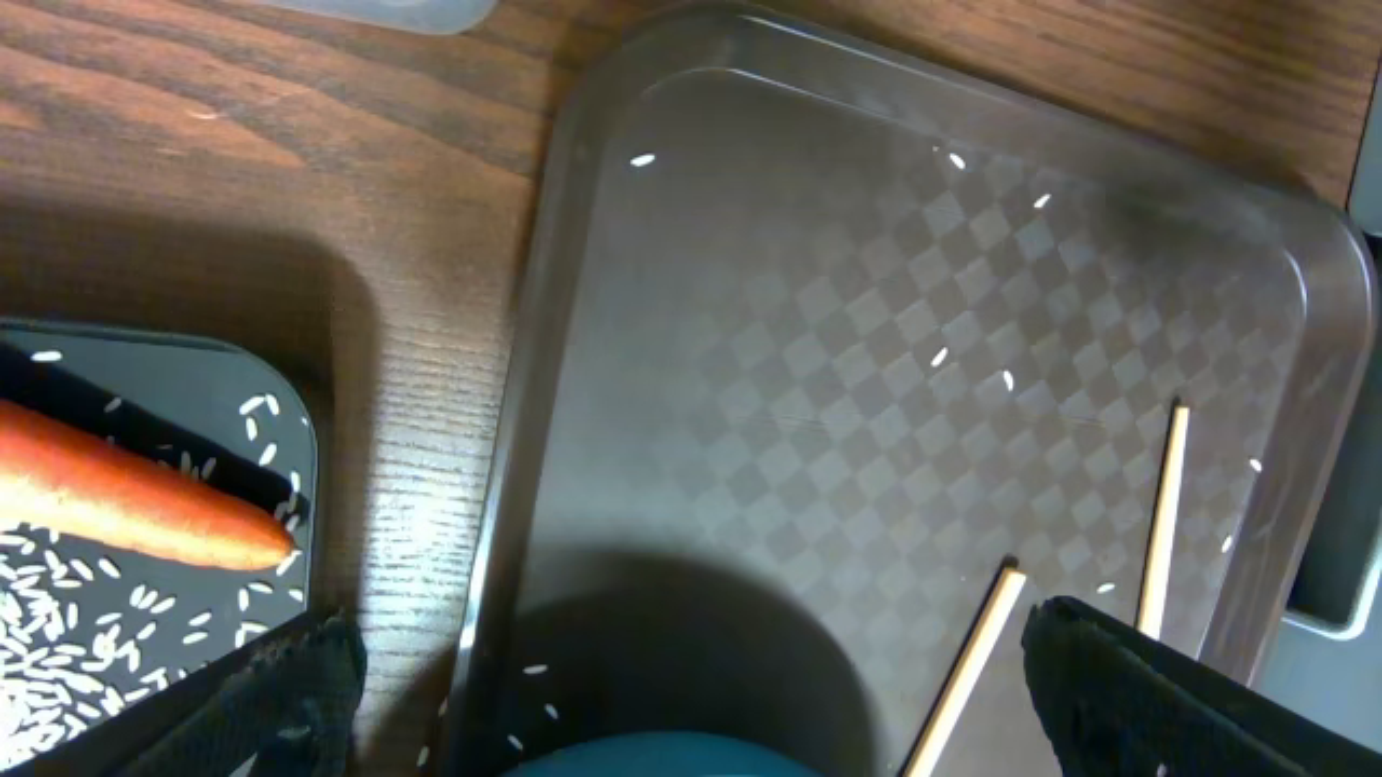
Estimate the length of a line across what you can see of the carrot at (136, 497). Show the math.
Real size ≈ 2.2 cm
Edge pixels: (117, 546), (151, 462)
Apparent size = sqrt((151 - 117)^2 + (546 - 462)^2) = 91 px
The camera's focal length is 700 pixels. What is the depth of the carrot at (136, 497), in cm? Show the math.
Distance = focal length * real size / apparent size = 700 * 2.2 / 91 = 16.9 cm
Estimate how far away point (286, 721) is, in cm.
7.8
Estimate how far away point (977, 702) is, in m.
0.262
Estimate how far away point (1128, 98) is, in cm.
23.6
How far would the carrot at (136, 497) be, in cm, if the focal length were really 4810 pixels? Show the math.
Distance = focal length * real size / apparent size = 4810 * 2.2 / 91 = 116.3 cm
